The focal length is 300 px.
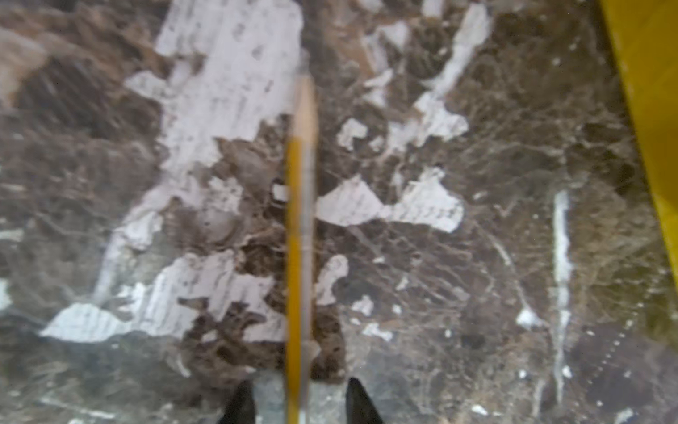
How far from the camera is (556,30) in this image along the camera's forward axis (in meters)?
0.079

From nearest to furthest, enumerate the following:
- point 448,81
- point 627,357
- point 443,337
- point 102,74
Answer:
point 102,74, point 448,81, point 443,337, point 627,357

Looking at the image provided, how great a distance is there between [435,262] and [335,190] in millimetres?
36

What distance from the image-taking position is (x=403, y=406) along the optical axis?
0.326 ft

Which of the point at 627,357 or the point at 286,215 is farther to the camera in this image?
the point at 627,357

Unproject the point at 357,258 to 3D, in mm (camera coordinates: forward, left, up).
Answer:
(81, -4, -12)

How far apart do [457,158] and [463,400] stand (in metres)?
0.078

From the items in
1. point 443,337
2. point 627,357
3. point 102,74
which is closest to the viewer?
point 102,74

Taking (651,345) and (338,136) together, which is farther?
(651,345)

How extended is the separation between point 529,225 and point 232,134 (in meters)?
0.084

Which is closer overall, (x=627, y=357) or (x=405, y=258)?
(x=405, y=258)

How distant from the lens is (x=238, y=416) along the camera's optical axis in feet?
0.231

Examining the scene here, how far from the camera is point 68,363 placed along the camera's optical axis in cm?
6.7

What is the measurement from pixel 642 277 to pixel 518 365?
1.86 inches

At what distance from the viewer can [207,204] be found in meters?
0.067

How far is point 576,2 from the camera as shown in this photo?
0.079 metres

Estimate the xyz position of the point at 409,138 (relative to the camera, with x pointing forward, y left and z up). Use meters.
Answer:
(0.077, -0.016, 0.016)

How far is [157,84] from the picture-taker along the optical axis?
0.058 m

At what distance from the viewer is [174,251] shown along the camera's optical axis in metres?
0.067

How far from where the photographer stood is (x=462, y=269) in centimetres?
9.1

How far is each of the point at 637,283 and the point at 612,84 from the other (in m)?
0.063

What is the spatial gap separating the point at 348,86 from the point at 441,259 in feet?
0.167

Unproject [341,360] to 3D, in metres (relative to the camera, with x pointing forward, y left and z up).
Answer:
(0.088, 0.000, -0.041)
